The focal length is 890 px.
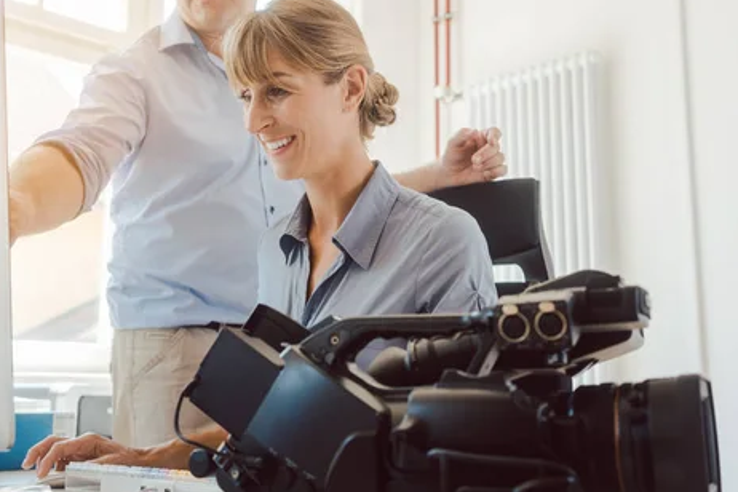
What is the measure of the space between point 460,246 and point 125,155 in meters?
0.66

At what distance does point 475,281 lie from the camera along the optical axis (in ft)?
3.70

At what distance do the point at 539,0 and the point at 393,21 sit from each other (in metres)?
0.63

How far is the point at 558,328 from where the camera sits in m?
0.51

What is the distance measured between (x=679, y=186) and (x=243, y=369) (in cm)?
235

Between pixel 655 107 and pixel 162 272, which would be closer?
pixel 162 272

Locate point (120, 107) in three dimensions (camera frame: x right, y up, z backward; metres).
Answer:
(-0.42, 0.23, -1.51)

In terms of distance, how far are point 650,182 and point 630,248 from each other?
220mm

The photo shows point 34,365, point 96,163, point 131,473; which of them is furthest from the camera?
point 34,365

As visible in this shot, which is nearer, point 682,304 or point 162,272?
point 162,272

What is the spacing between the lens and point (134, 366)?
154 cm

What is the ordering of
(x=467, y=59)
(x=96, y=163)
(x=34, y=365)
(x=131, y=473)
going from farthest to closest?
(x=467, y=59) → (x=34, y=365) → (x=96, y=163) → (x=131, y=473)

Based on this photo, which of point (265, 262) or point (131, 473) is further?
point (265, 262)

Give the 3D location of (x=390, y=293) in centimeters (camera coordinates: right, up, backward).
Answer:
(3, -6, -112)

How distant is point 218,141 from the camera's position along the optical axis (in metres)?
1.58

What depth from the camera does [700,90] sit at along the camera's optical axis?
2.69 meters

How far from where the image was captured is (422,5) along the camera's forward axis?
365 cm

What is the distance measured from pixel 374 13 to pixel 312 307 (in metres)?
2.50

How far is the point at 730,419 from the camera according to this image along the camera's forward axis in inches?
100.0

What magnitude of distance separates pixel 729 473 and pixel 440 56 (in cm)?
189

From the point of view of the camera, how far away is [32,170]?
3.97ft

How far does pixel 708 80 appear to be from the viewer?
8.76 ft

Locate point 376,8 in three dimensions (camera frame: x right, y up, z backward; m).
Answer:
(0.03, 0.94, -3.49)
